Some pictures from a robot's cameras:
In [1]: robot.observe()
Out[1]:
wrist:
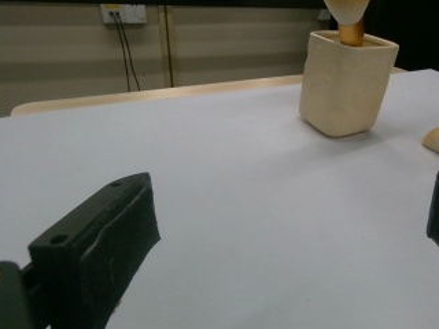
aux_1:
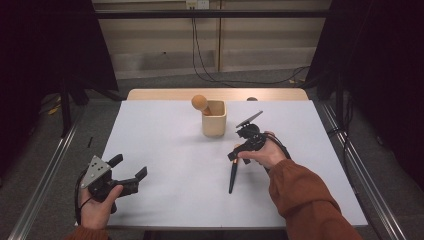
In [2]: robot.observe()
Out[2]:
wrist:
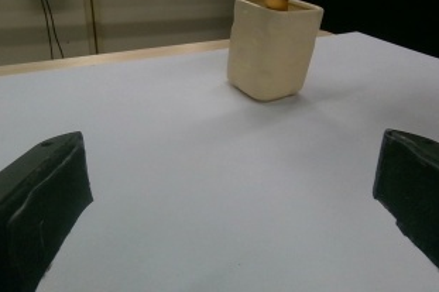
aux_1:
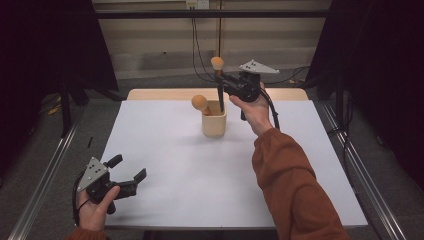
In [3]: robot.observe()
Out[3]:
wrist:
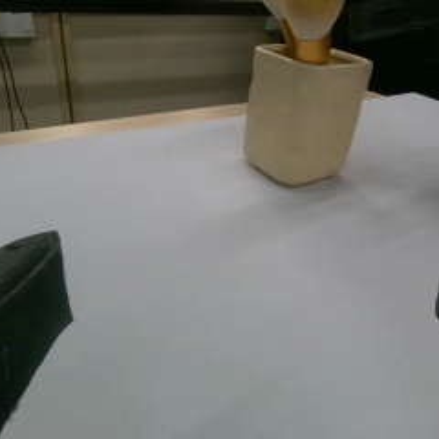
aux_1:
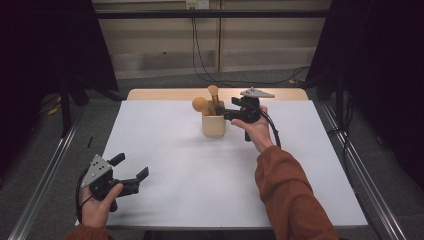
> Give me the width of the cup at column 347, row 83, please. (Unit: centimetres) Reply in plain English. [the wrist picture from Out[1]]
Looks like 9.7 cm.
